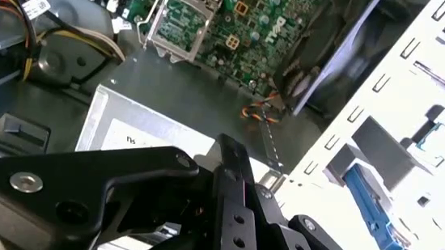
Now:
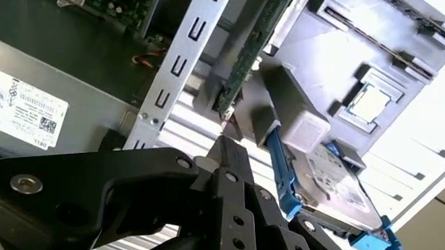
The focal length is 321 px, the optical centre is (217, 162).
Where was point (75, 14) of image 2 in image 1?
[184, 69]
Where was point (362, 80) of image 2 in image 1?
[434, 120]
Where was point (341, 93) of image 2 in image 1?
[412, 131]
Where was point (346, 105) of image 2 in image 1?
[417, 142]
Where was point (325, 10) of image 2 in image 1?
[414, 64]
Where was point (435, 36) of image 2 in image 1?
out of view
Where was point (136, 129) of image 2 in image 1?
[279, 192]
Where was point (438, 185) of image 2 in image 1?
out of view
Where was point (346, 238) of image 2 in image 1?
out of view
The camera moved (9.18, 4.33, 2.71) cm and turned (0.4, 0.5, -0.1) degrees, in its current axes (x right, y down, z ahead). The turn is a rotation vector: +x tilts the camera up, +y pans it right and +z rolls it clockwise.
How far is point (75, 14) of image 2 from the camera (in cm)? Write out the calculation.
Same point in image 1: (184, 69)
Lens distortion: small
Corrected for the turn = (184, 69) rotated by (-0.4, -0.5, 0.1) degrees = (181, 71)
Shift in x = 181 - 75 = 106 px
Pixels from centre = 181 - 217 = -36 px
Depth = (focal length * move right - pixels from centre * move ahead) / shift = (321 * 9.18 - (-36) * 2.71) / 106 = (2946.78 - (-97.56)) / 106 = 3044.34 / 106 = 28.7 cm
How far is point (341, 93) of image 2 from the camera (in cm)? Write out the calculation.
Same point in image 1: (412, 131)
Lens distortion: small
Corrected for the turn = (412, 131) rotated by (-0.4, -0.5, 0.1) degrees = (408, 134)
Shift in x = 408 - 341 = 67 px
Pixels from centre = 408 - 217 = 191 px
Depth = (focal length * move right - pixels from centre * move ahead) / shift = (321 * 9.18 - 191 * 2.71) / 67 = (2946.78 - 517.61) / 67 = 2429.17 / 67 = 36.3 cm
